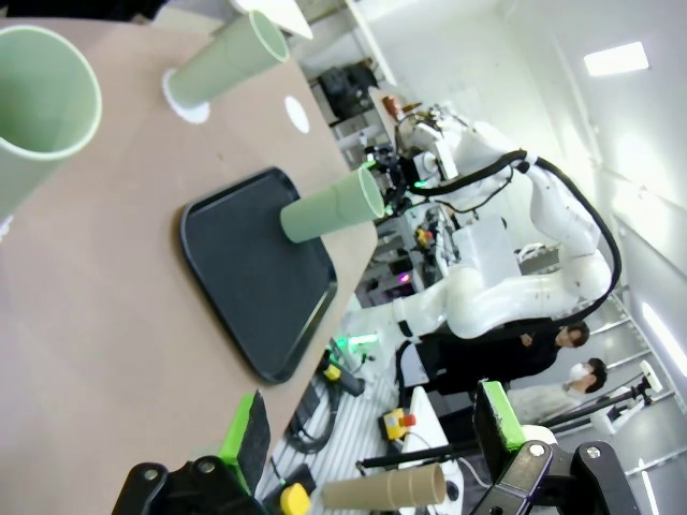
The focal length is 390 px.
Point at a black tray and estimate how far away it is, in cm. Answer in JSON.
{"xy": [268, 287], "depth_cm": 56.4}
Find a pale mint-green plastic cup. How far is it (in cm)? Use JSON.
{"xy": [351, 203], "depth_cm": 59.5}
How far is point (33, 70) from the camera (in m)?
0.160
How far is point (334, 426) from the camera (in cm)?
86.0
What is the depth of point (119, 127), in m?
0.380
